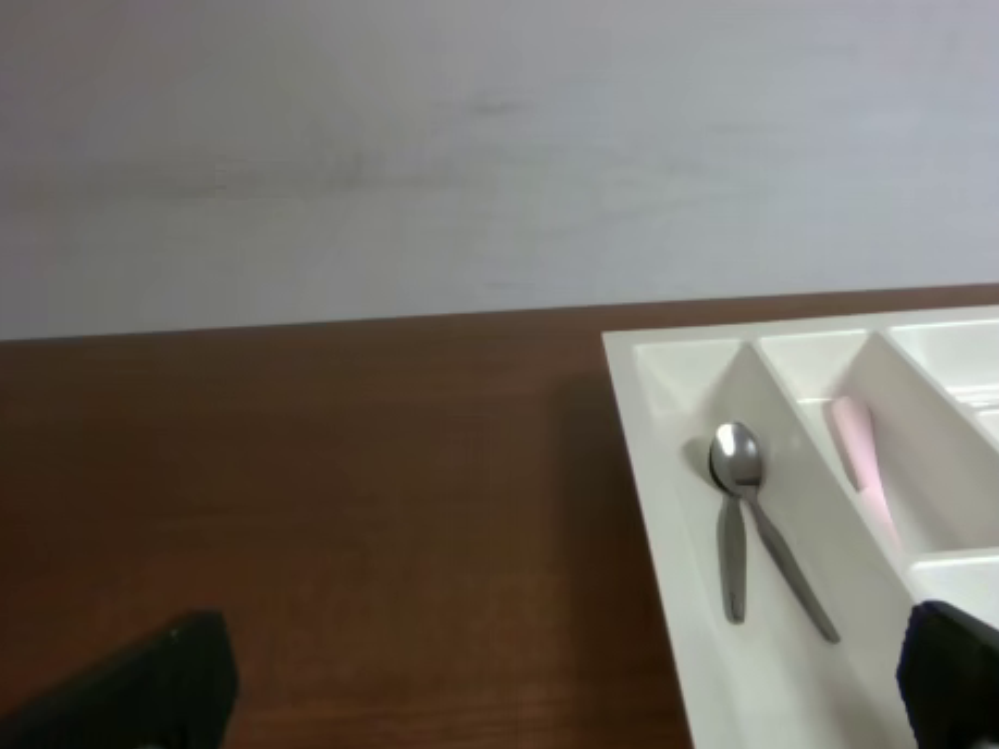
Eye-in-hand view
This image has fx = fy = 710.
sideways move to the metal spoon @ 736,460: Right by 3.5 in.
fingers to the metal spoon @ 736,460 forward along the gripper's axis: 10.3 in.
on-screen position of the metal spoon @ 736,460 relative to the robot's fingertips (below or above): Above.
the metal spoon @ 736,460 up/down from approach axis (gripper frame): Down by 5.2 in.
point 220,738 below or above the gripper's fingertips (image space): Below.
